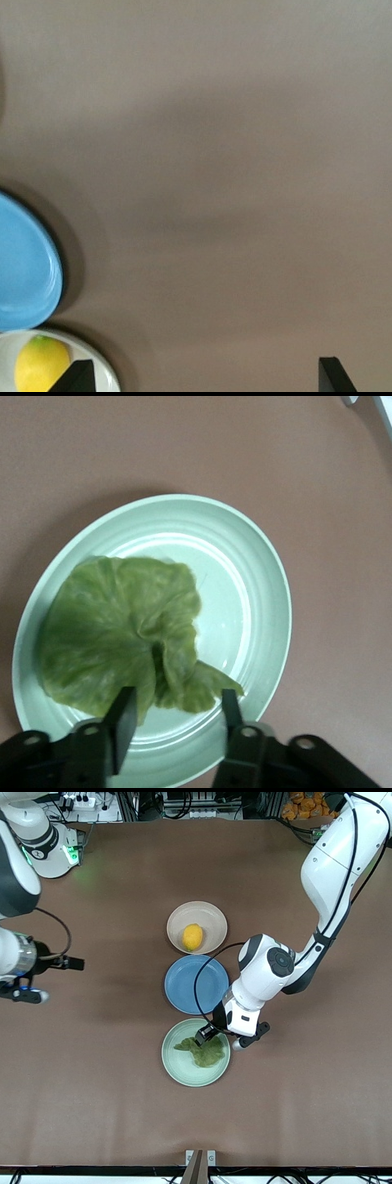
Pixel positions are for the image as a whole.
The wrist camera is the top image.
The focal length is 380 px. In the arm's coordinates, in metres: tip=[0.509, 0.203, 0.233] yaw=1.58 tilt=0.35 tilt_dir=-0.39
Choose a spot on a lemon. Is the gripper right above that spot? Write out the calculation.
Lemon: at (41, 365)
Going straight down, the gripper lands at: (253, 185)
Offset right in the picture: about -0.249 m
Offset up in the picture: about -0.224 m
Picture right, in the arm's axes = (cos(yaw), sin(yaw)) = (cos(1.58), sin(1.58)) = (-0.009, 1.000)
Picture up, in the arm's axes = (-sin(yaw), cos(yaw)) = (-1.000, -0.009)
Move = offset right * picture right + offset up * picture up = -0.249 * (-0.009, 1.000) + (-0.224) * (-1.000, -0.009) = (0.226, -0.247) m
Target = tip + move = (0.509, 0.203) + (0.226, -0.247) = (0.735, -0.044) m
Length of the move = sqrt(0.226^2 + (-0.247)^2) = 0.335 m
Lined up (within 0.02 m)? 0.335 >= 0.02, so no
